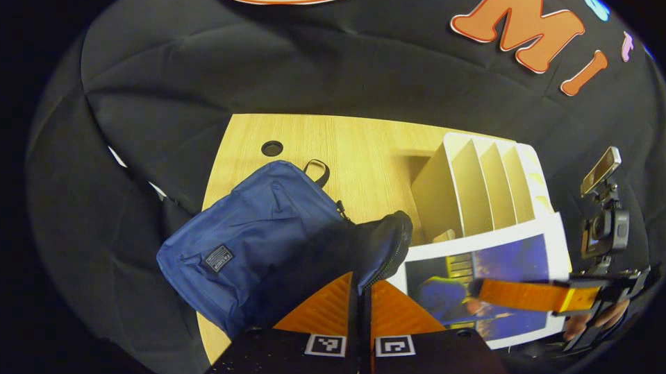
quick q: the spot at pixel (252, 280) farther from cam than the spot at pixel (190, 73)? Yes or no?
No.
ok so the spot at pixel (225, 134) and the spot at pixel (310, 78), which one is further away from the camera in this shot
The spot at pixel (225, 134).
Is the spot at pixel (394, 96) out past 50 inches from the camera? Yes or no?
No.
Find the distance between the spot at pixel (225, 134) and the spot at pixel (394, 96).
19 inches.
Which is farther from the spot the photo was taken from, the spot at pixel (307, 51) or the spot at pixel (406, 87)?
The spot at pixel (406, 87).
